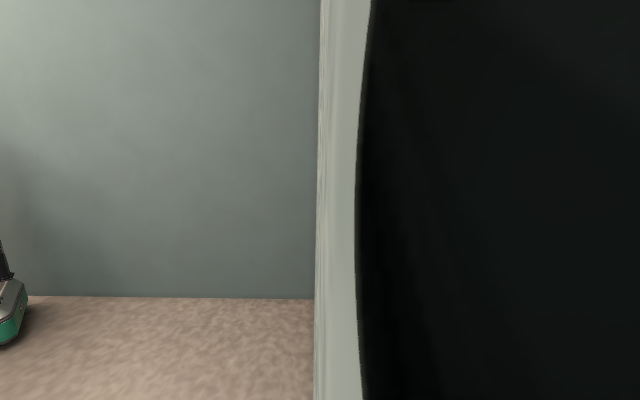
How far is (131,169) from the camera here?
57.90 inches

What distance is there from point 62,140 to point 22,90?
0.329m

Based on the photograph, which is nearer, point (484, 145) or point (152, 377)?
point (484, 145)

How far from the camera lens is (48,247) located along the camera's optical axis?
158.7 centimetres

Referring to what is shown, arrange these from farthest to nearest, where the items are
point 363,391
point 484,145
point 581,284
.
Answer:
1. point 363,391
2. point 484,145
3. point 581,284

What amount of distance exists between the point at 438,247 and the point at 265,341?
58.02 inches

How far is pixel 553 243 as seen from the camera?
0.080 meters

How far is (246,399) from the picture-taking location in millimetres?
1027

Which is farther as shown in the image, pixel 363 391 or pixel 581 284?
pixel 363 391

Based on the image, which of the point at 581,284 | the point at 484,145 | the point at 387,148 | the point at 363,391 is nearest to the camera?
the point at 581,284

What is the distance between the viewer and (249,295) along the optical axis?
1.693m

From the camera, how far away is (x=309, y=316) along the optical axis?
5.038 feet

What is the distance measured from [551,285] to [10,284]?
8.072 ft

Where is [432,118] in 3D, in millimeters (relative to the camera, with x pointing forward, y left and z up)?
(166, -82, 59)

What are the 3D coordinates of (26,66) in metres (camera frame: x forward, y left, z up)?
(1.327, 1.702, 0.774)

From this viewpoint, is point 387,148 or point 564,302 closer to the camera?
point 564,302

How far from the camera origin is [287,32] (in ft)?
4.278

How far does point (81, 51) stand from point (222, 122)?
0.859 m

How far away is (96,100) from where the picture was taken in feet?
4.508

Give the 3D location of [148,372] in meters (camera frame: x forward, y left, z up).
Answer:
(1.137, 0.852, -0.857)

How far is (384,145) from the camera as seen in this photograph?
283mm

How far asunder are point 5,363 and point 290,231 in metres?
1.582

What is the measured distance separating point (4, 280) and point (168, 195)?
43.19 inches
